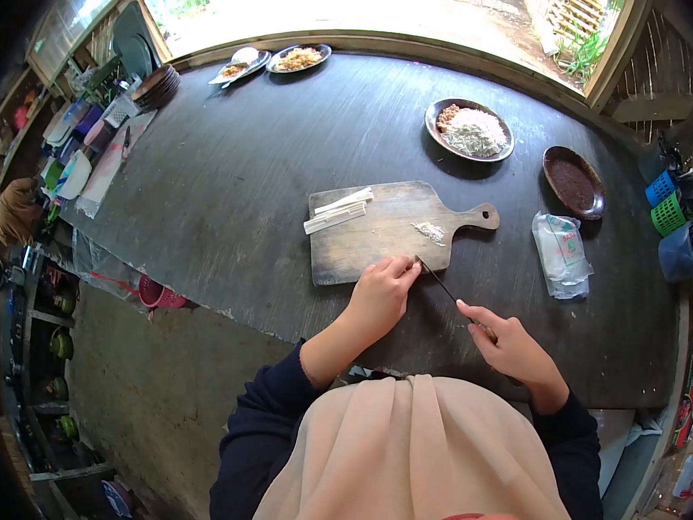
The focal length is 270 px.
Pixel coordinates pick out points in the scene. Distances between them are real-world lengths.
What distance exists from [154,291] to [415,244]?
1.53 metres

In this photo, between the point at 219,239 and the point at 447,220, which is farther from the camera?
the point at 219,239

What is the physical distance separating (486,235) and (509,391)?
263 millimetres

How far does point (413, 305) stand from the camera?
386 mm

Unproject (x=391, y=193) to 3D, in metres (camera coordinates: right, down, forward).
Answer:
(0.074, -0.110, 0.428)

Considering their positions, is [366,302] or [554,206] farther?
[554,206]

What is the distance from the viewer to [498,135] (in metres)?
0.44

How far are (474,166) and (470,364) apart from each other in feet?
1.16

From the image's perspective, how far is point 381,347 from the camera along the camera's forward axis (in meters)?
0.37

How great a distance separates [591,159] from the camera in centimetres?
43.8

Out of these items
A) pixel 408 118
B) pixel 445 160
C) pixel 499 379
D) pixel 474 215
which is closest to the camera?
pixel 499 379

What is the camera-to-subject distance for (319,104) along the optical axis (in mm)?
547

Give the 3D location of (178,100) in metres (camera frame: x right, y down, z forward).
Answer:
(-0.609, -0.574, 0.678)

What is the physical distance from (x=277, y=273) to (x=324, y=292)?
3.33 inches

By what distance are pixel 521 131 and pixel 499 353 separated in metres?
0.52

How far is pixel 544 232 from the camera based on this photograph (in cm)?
37.5

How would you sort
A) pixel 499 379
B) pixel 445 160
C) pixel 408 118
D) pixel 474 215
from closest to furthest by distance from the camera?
pixel 499 379, pixel 474 215, pixel 445 160, pixel 408 118

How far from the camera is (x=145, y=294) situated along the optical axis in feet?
4.05

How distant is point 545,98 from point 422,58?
37.2 cm

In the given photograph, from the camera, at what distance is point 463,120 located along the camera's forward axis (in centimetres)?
44.4

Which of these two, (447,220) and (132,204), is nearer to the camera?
(447,220)

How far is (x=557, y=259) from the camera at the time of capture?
1.158 feet

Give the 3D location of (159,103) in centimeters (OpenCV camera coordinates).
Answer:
(-68.2, -56.9, 65.0)
